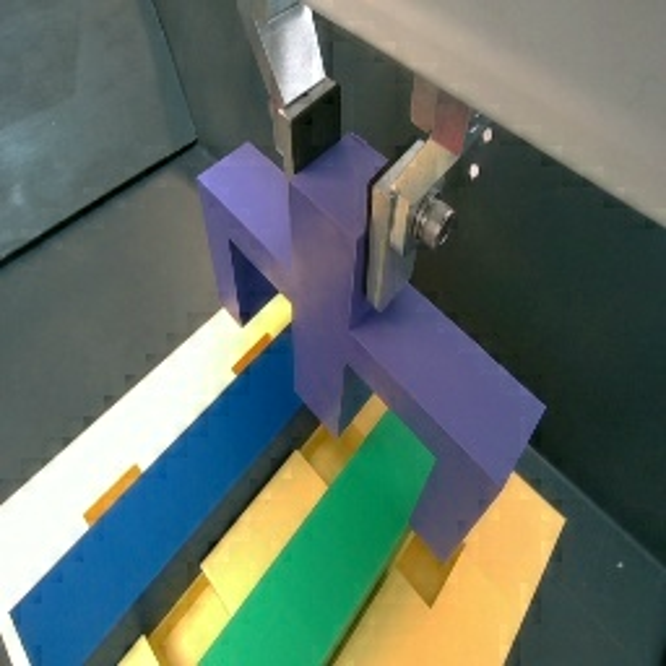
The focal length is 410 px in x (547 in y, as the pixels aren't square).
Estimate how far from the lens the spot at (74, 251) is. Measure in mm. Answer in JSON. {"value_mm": 395}
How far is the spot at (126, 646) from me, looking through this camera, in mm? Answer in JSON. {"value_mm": 187}
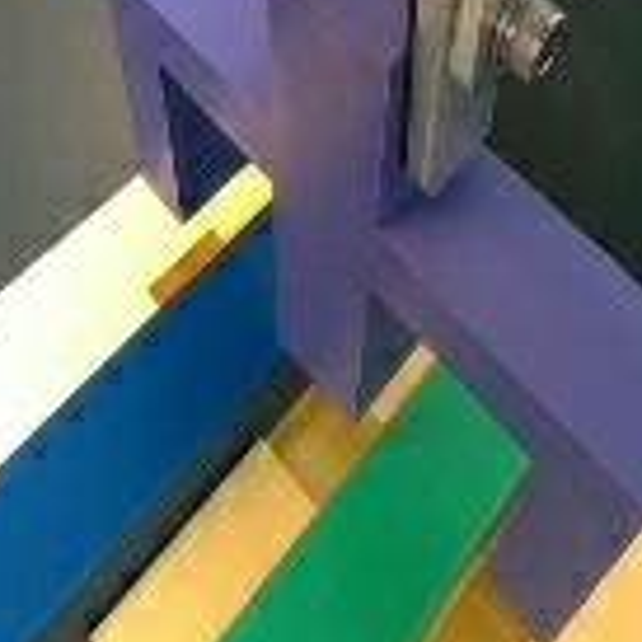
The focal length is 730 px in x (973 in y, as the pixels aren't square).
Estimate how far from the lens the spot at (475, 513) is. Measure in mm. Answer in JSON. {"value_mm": 218}
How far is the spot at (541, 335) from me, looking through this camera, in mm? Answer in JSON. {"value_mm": 135}
